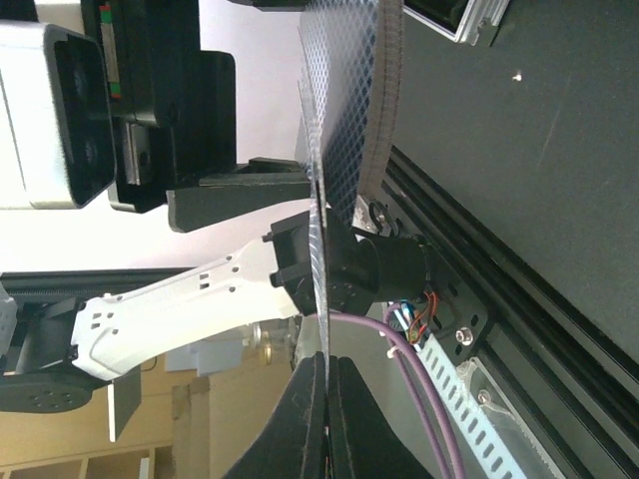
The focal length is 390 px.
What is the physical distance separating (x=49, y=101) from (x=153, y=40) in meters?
0.062

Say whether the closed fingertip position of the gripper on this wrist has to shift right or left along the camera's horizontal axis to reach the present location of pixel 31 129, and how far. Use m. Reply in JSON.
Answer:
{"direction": "left", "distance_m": 0.066}

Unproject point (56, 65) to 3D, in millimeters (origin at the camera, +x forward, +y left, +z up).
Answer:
(86, 58, 39)

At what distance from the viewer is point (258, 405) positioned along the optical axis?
3.460m

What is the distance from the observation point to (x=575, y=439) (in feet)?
0.803

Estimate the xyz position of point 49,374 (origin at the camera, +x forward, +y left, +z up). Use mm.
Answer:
(319, 220, -111)

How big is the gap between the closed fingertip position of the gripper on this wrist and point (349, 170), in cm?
5.4

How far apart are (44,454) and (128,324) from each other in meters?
3.768

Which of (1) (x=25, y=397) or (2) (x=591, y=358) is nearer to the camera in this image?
(2) (x=591, y=358)

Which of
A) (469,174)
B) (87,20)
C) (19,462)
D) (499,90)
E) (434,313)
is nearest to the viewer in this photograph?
(87,20)

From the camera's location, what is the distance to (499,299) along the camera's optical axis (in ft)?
0.995

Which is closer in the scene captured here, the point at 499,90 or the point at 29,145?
the point at 29,145

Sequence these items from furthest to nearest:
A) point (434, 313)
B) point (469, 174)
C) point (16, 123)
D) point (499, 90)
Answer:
point (434, 313) > point (469, 174) > point (499, 90) > point (16, 123)

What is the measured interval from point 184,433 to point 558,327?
3.693 meters

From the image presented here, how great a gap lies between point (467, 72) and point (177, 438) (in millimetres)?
3731

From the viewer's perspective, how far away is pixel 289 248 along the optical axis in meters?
0.337

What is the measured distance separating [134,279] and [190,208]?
22.34 inches

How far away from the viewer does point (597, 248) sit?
0.760 ft

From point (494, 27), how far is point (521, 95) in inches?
2.51

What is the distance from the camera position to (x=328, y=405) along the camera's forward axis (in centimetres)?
6.9

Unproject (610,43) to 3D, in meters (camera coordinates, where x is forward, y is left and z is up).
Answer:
(0.224, -0.171, 0.114)

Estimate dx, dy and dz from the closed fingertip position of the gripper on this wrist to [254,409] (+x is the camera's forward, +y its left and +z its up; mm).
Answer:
(3336, 543, -1456)

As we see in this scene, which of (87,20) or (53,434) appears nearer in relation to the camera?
(87,20)

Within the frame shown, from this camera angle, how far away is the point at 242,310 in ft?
1.088

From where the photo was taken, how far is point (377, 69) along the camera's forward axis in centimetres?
9.0

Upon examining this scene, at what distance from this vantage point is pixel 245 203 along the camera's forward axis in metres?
0.155

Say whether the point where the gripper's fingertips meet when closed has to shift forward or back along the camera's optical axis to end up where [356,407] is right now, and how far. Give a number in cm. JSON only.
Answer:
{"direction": "back", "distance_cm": 3.0}
